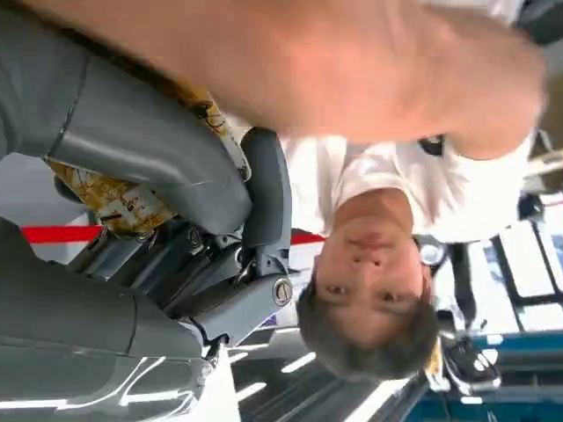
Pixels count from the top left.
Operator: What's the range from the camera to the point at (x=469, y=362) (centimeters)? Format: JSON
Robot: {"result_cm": 171.7}
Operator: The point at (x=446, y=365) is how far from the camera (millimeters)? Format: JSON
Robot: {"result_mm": 1753}
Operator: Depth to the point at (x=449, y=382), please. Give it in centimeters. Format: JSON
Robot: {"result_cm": 175.9}
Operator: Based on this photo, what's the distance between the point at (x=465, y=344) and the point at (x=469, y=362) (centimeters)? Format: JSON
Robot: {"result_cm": 7.9}
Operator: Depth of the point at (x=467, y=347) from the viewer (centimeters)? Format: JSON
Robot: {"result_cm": 175.1}
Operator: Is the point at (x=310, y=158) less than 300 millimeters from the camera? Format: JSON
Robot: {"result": false}
